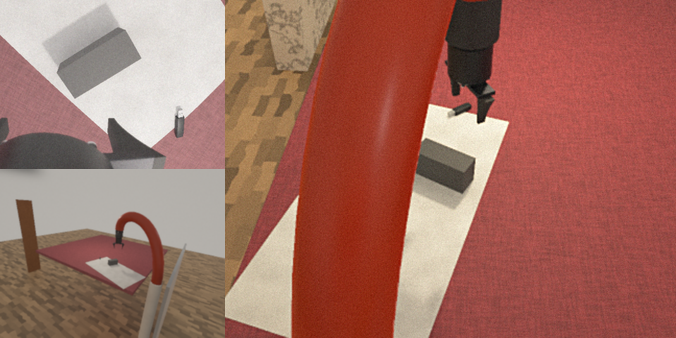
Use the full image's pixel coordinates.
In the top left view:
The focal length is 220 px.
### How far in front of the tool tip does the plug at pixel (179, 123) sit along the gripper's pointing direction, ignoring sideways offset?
0.142 metres ahead.

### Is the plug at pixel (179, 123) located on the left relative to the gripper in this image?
no

